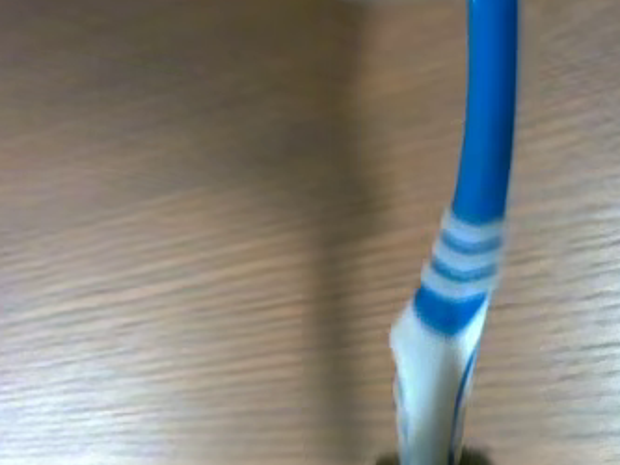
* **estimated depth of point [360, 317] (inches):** 5.3
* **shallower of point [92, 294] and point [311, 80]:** point [311, 80]
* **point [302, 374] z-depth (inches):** 5.7
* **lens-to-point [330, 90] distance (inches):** 4.4
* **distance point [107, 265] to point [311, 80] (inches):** 2.6
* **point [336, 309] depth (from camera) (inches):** 5.3
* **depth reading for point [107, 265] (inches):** 5.7
